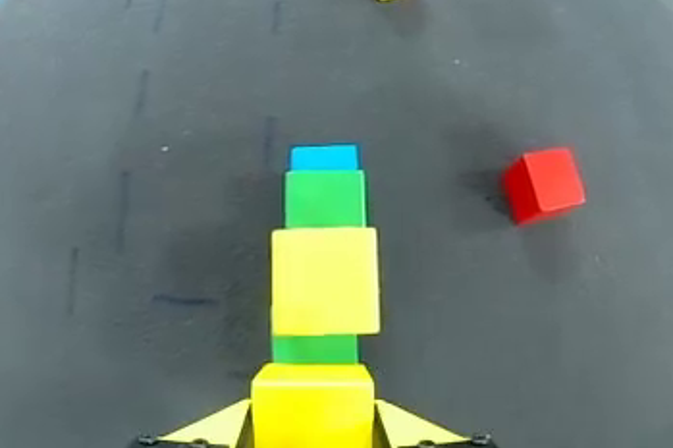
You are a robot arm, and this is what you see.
Measured from the camera, the yellow cube seen at x=324, y=267 is 11.7cm away.
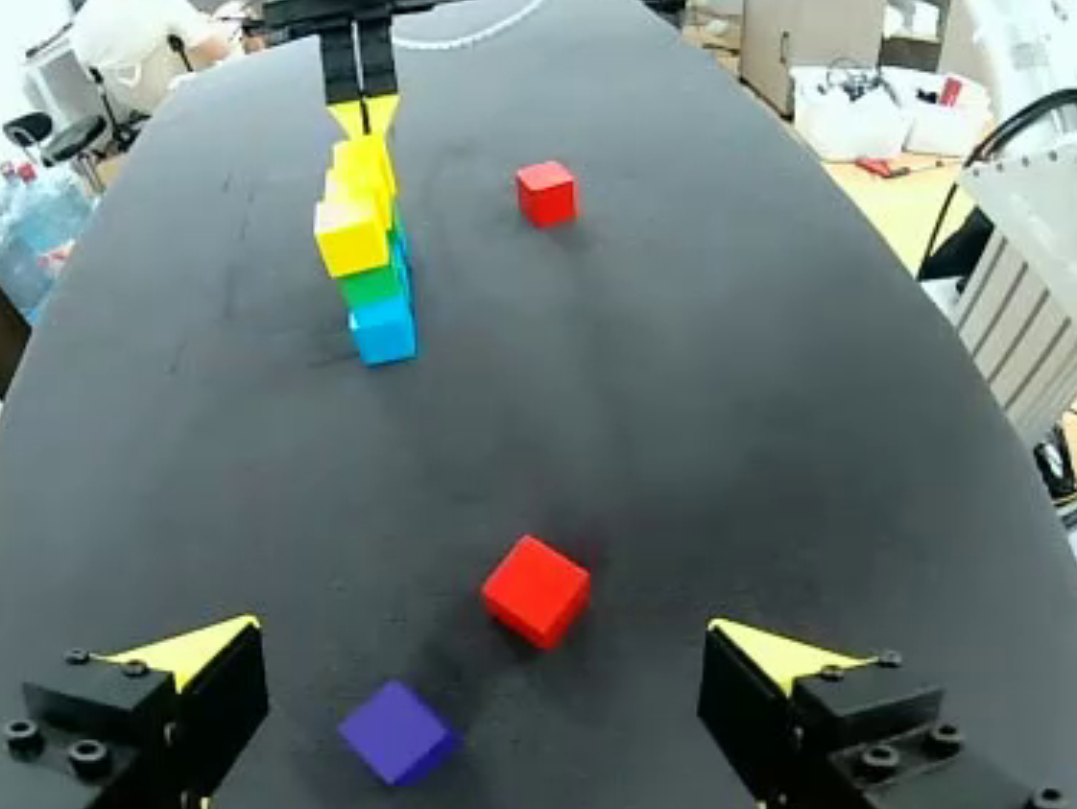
Measured from the camera, the red cube seen at x=539, y=588 is 22.5cm away.
